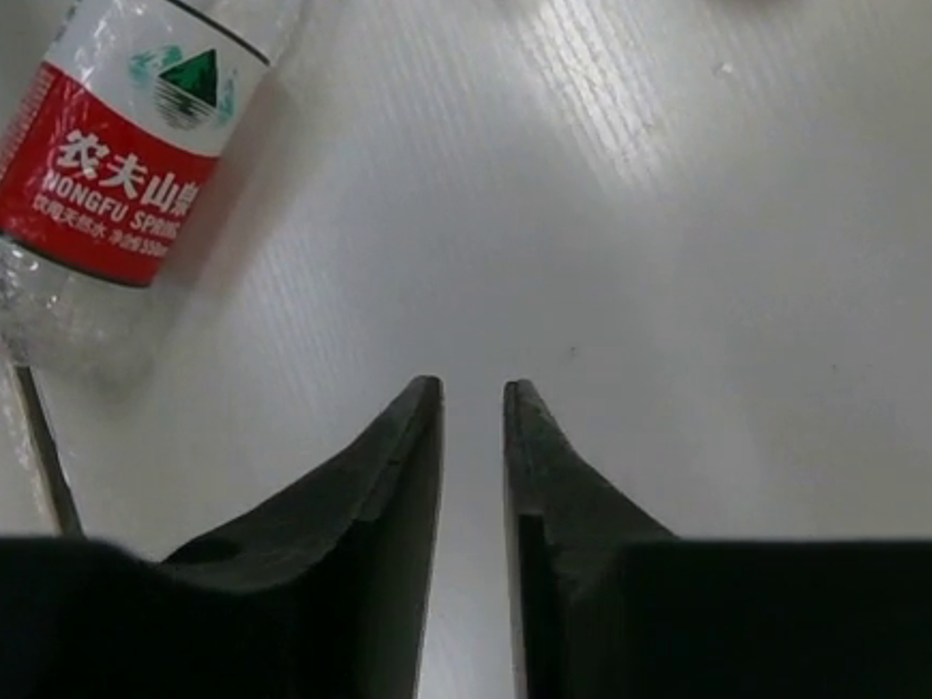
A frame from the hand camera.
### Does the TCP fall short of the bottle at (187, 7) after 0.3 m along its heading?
no

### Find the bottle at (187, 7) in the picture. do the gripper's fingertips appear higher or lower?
The gripper's fingertips are lower in the picture.

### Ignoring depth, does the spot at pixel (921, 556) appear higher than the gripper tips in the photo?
No.

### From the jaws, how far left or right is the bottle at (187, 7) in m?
It's 0.094 m left.

